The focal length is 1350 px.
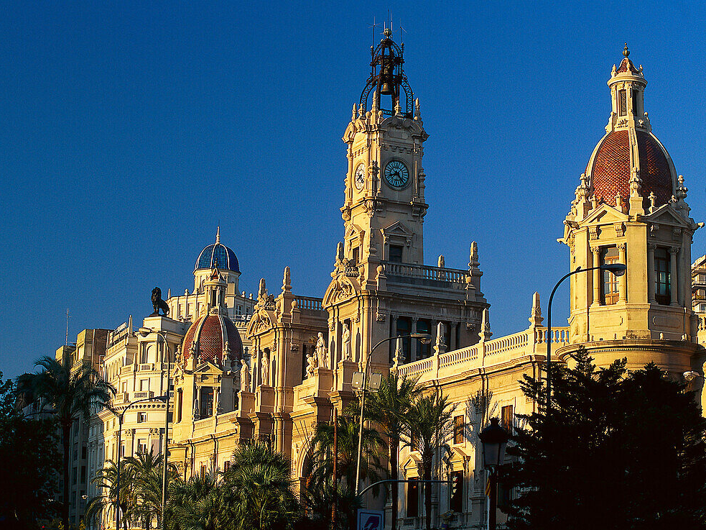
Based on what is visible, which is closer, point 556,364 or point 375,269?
point 556,364

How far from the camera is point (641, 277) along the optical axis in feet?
183

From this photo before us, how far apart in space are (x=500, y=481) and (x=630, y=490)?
199 inches

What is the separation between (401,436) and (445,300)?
11.5 m

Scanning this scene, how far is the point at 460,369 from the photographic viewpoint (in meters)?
67.3

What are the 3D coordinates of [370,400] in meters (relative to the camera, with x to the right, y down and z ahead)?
(0.79, 6.19, 62.09)

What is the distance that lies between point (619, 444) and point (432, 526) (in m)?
26.5

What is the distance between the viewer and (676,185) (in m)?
57.9

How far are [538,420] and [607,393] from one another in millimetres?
2399

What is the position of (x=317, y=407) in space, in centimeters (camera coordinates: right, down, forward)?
(-201, 814, 7752)

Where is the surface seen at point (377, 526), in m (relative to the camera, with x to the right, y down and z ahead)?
(0.70, 7.50, 38.93)

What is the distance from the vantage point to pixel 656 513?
40.4 m

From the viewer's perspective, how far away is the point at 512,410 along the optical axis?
62.7m

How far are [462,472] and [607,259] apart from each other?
47.2 feet

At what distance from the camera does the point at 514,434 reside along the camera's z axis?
2458 inches

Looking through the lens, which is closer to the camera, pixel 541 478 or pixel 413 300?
pixel 541 478

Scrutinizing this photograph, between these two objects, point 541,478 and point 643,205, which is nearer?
point 541,478

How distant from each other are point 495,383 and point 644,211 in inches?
477

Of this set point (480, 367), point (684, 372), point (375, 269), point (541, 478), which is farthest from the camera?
point (375, 269)

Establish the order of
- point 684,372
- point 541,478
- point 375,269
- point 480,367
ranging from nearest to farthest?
point 541,478
point 684,372
point 480,367
point 375,269

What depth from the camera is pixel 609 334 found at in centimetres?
5554

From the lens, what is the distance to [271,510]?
59.3 meters

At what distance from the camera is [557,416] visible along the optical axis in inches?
1691
